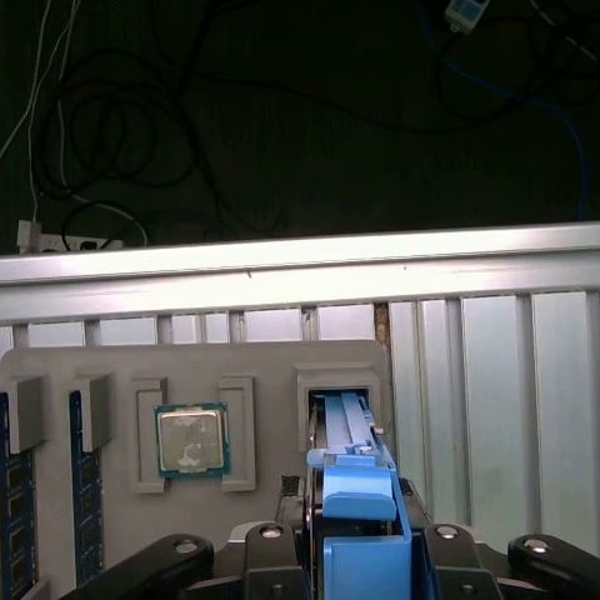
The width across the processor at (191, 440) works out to 3.6 centimetres.
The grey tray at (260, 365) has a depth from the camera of 26.5 centimetres.
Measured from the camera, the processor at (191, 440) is 25.2 centimetres away.
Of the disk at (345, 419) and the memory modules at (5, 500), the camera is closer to the disk.
